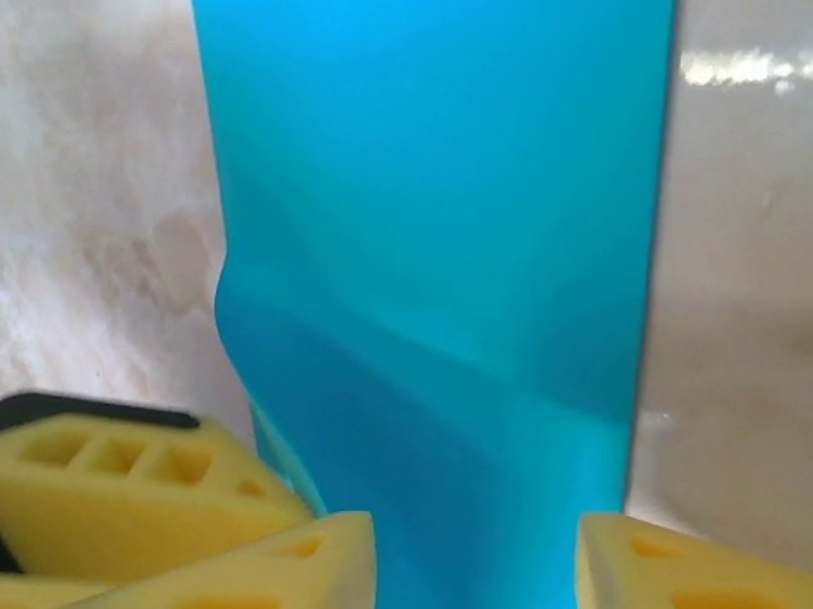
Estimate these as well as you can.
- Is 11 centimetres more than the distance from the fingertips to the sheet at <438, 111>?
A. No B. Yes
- B.
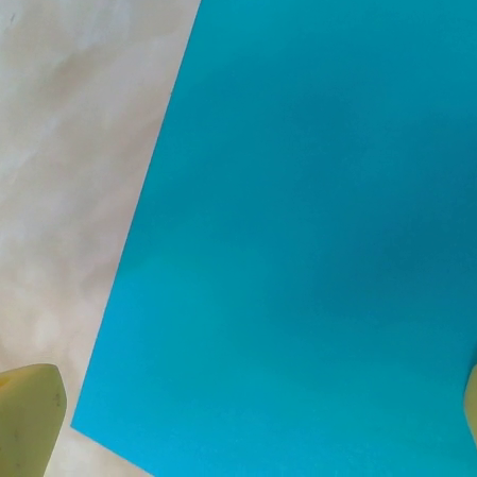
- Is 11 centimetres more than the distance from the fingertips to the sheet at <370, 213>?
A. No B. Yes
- B.
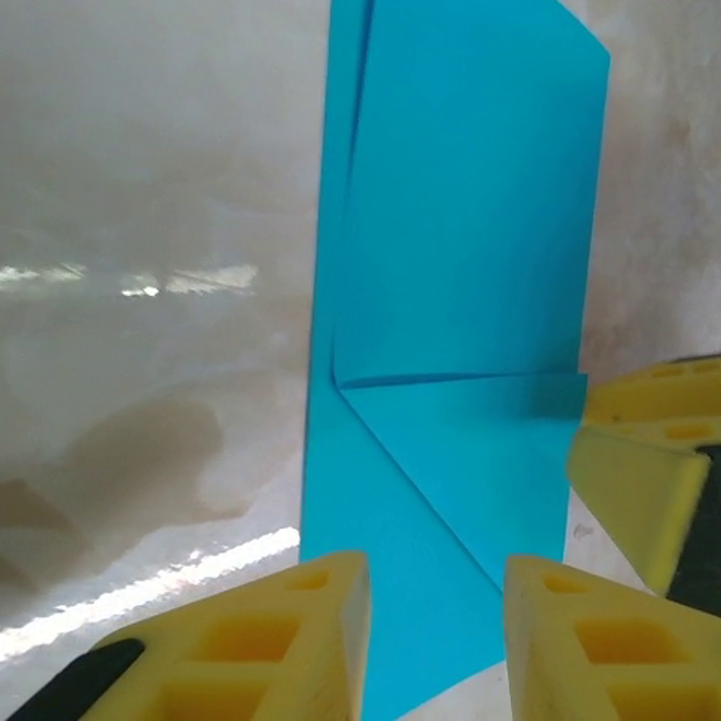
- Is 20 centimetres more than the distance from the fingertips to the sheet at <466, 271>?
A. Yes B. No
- A.
